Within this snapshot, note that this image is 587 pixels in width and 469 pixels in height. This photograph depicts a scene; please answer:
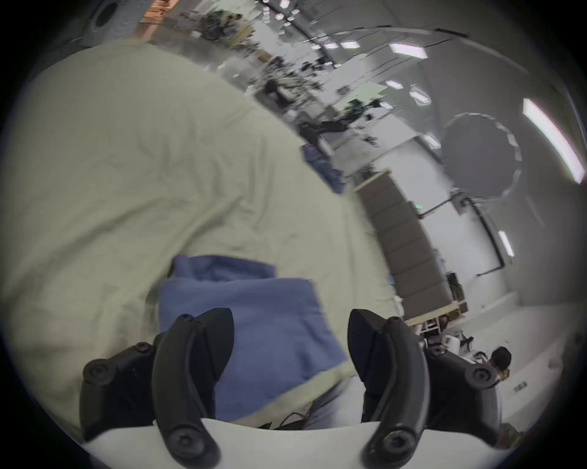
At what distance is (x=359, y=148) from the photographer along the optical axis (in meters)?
2.968

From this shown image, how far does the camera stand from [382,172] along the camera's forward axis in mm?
1323

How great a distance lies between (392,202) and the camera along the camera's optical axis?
119.1cm

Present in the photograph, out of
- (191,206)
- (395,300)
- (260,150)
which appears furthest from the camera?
(395,300)

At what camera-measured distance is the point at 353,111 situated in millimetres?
2154

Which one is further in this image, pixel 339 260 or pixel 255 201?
pixel 339 260

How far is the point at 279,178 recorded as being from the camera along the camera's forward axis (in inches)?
19.01

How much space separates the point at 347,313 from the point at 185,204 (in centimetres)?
42.6

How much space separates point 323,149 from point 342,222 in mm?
2223

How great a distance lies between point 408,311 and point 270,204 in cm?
112.7

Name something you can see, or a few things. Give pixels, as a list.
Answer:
- blue short-sleeved shirt (253, 317)

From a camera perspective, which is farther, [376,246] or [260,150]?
[376,246]

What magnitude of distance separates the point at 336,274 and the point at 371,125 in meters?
3.746

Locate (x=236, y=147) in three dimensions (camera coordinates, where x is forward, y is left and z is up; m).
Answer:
(0.394, 0.147, 0.227)

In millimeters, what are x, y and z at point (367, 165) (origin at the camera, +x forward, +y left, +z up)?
(2758, -1318, 1256)

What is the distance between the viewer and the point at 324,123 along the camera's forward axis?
7.805 feet

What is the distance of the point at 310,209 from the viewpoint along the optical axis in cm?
53.2

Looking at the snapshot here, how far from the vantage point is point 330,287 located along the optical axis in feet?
1.323
